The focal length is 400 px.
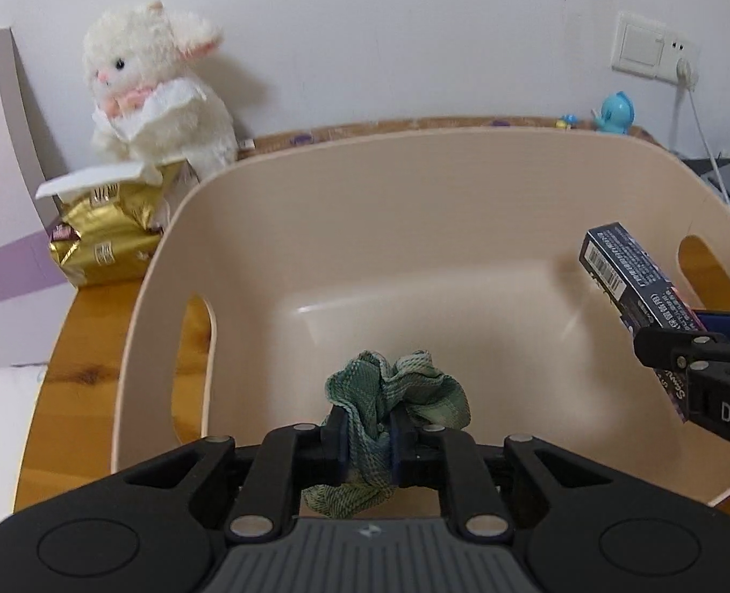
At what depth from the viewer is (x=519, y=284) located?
10.87 inches

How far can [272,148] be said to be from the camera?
1.498 feet

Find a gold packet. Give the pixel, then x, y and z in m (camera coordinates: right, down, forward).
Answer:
(105, 230), at (-0.228, -0.060, 0.297)

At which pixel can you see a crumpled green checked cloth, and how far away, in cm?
(401, 392), 13.7 cm

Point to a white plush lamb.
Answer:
(154,86)

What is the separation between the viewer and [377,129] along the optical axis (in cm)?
46.5

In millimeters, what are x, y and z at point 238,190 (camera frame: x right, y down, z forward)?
(-69, -58, 207)

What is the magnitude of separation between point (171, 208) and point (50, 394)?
19.3 cm

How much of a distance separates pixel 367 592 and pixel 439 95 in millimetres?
516

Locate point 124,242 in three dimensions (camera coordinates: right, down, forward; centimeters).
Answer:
(-20.3, -4.7, 29.6)

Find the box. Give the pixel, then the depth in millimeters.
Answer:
[632,280], 165 millimeters

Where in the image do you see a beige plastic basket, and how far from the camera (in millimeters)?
[423,166], 219 millimeters

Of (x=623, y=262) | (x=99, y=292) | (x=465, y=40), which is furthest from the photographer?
(x=465, y=40)

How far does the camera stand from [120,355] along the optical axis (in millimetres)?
275

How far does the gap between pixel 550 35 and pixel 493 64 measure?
3.53 inches

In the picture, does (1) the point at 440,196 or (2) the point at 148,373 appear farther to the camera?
(1) the point at 440,196

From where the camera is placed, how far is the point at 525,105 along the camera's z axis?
18.39 inches

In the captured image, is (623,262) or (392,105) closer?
(623,262)

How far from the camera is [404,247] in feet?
0.85

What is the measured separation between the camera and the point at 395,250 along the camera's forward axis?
260mm

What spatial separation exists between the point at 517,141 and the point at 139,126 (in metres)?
0.32

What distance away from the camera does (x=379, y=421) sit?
0.441 feet
